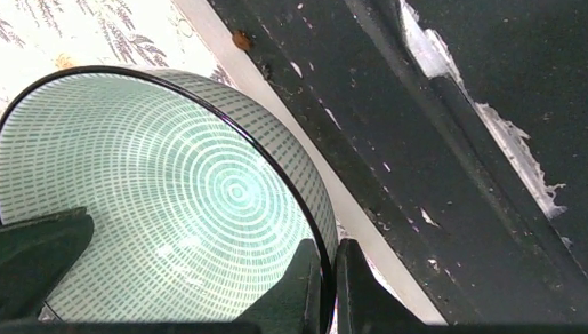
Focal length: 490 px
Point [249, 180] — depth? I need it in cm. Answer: 17.5 centimeters
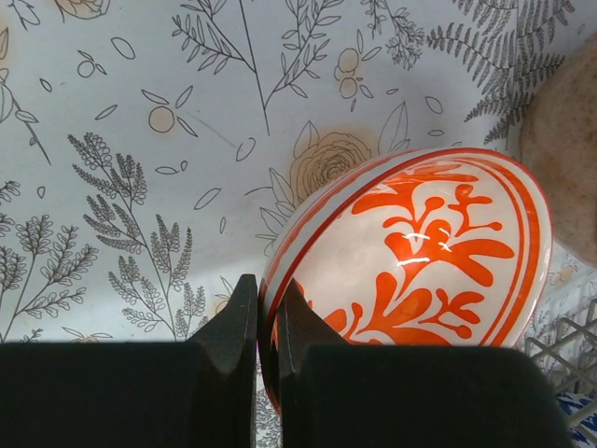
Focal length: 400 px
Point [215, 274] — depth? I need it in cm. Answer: 17.3 centimeters
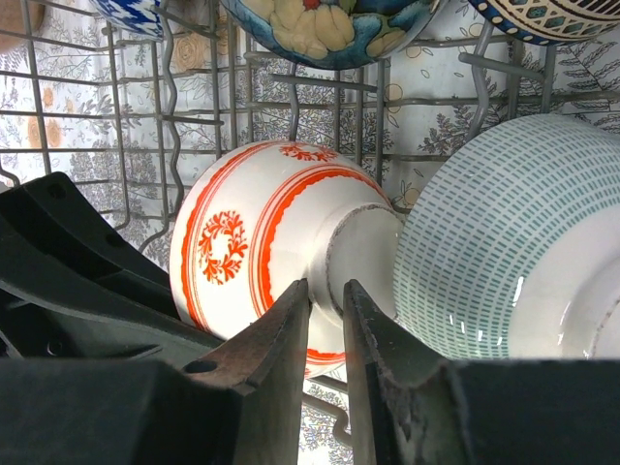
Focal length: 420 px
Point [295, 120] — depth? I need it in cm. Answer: 27.8 centimeters
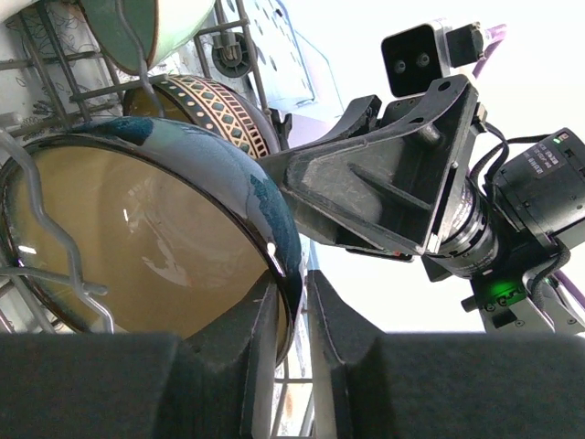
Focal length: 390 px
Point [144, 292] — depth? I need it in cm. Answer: 17.3 centimeters
